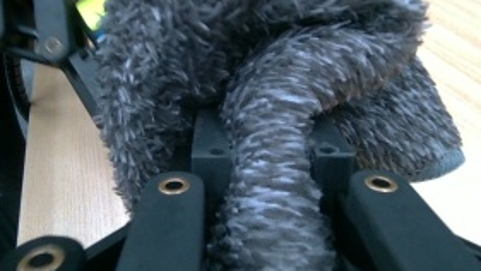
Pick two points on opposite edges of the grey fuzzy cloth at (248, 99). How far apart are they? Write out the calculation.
Real span ~ 8.6 cm
Opposite edges: (100, 99), (439, 99)
Apparent span = 439 - 100 = 339 px
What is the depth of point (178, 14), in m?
0.076
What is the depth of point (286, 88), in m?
0.080
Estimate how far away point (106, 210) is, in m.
0.231
